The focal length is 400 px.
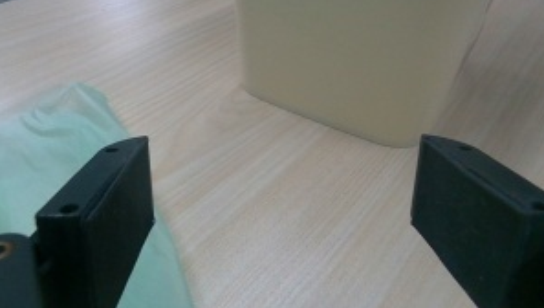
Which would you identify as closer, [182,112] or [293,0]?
[293,0]

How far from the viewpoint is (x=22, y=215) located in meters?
0.20

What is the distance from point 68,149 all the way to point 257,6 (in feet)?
0.47

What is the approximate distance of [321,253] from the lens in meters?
0.20

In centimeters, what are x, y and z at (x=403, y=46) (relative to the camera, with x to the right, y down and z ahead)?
(6.8, -5.6, 20.6)

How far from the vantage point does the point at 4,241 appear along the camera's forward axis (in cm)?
6.6

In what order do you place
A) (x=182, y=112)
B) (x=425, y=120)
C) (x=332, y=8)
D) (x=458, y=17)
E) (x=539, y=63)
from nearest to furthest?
(x=458, y=17), (x=332, y=8), (x=425, y=120), (x=182, y=112), (x=539, y=63)

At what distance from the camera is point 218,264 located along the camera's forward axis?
0.19 m

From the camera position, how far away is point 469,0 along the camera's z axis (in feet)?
0.61

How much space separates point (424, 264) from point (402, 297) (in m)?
0.02

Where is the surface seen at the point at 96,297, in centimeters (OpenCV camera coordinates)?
(-3.1, 2.5, 7.0)

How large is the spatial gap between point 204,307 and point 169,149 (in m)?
0.11

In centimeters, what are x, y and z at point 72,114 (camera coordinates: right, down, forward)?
(-12.7, -2.5, 24.5)

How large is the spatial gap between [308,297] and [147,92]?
19.3 cm

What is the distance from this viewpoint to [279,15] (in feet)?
0.76

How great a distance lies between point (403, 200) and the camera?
0.22 metres

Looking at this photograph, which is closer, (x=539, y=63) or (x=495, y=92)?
(x=495, y=92)

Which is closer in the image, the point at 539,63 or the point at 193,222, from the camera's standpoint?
the point at 193,222

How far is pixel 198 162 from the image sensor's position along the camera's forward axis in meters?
0.24

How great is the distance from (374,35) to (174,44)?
20.5 centimetres

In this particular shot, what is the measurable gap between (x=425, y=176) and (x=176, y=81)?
245mm

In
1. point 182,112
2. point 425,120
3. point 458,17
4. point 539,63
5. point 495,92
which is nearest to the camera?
point 458,17

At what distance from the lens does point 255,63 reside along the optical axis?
26.8 cm
